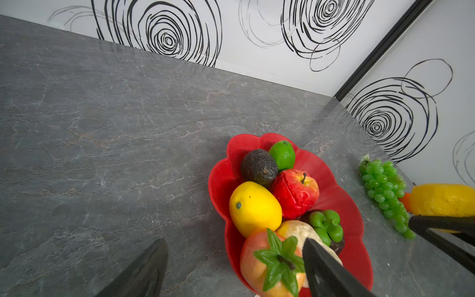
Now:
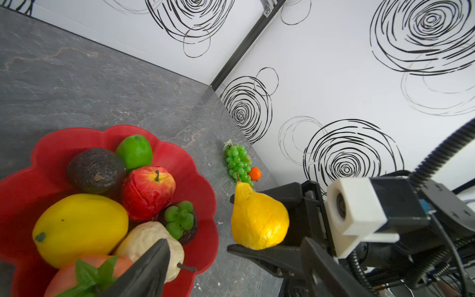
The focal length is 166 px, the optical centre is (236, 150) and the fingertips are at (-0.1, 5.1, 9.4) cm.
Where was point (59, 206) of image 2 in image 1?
[245, 186]
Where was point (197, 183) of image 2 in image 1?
[338, 195]
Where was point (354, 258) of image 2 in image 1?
out of view
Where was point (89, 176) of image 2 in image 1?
[260, 168]
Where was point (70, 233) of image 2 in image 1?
[254, 208]
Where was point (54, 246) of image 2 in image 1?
[245, 215]
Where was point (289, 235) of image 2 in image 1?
out of view
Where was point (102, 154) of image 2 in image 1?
[266, 153]
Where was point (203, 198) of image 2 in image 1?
[347, 213]
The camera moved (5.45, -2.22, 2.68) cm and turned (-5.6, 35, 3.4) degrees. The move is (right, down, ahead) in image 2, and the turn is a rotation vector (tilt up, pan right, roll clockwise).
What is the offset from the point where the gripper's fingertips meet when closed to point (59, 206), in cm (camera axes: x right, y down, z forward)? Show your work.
In image 1: (245, 186)
Lens distortion: small
Without the rotation = (245, 186) rotated by (5.6, -35, -3.4) degrees = (136, 176)
Shift in x = 136 - 59 = 77 px
Pixels from centre = 136 - 236 = -100 px
Depth = (focal length * move right - pixels from centre * move ahead) / shift = (166 * 5.45 - (-100) * 2.68) / 77 = (904.7 - (-268)) / 77 = 1172.7 / 77 = 15.2 cm
Right of the camera ≈ -16.2 cm
Down from the camera ≈ 4.7 cm
From the fingertips = (right, down, depth) - fingertips = (-16.2, 4.7, 15.2) - (-0.1, 5.1, 9.4) = (-16.1, -0.4, 5.8) cm
Is that point where the fingertips would close? no
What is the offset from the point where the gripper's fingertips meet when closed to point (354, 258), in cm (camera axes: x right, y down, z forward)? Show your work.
In image 1: out of view, so can't triangulate
Depth by eye ≈ 18.0 cm
Right of the camera ≈ 12.9 cm
Down from the camera ≈ 10.9 cm
From the fingertips = (right, down, depth) - fingertips = (12.9, 10.9, 18.0) - (-0.1, 5.1, 9.4) = (13.0, 5.8, 8.6) cm
Is that point where the fingertips would close? no
